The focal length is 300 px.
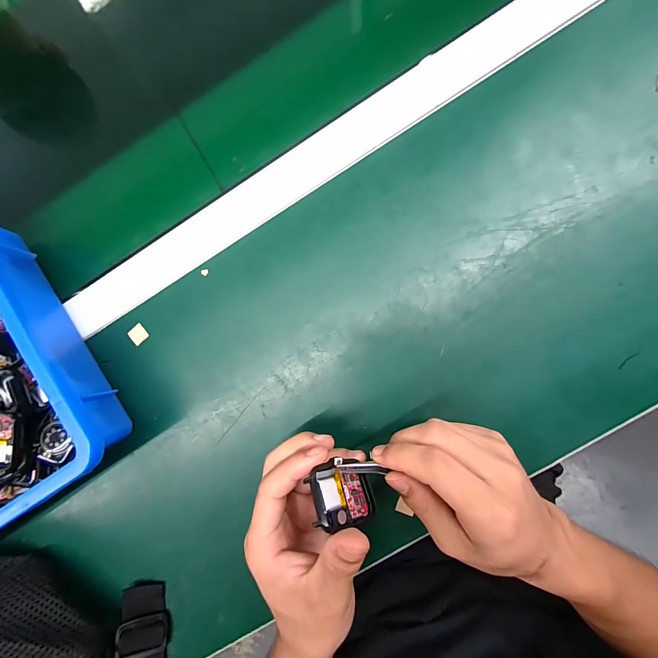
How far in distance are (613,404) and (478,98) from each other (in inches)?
10.88

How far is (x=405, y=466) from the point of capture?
18.3cm

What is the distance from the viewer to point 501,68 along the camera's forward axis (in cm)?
25.5

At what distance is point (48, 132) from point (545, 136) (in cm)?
101.0

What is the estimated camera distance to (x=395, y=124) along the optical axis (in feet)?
0.895

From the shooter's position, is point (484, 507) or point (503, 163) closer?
point (484, 507)

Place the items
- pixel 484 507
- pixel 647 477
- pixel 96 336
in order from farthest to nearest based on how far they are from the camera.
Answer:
1. pixel 647 477
2. pixel 96 336
3. pixel 484 507

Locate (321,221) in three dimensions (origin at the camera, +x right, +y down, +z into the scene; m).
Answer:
(-0.007, -0.096, 0.266)

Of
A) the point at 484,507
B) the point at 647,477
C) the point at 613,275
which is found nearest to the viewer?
the point at 484,507

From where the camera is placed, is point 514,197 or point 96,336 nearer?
point 514,197

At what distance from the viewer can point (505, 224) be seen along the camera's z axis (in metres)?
0.247

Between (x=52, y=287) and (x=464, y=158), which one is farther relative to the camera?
(x=52, y=287)

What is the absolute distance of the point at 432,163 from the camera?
256mm

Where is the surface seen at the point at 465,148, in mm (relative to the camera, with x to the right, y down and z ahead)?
(117, -155, 255)

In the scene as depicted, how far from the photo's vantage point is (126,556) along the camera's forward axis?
0.270m

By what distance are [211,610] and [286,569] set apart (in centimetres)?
14.5

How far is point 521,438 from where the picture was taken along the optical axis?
24.0cm

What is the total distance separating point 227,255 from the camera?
0.273 meters

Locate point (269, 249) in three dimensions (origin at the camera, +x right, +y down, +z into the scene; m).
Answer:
(-0.054, -0.071, 0.268)

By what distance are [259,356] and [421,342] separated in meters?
0.143

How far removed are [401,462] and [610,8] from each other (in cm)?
40.0

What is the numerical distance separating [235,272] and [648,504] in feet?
4.818

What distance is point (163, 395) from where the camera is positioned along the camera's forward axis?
0.902ft
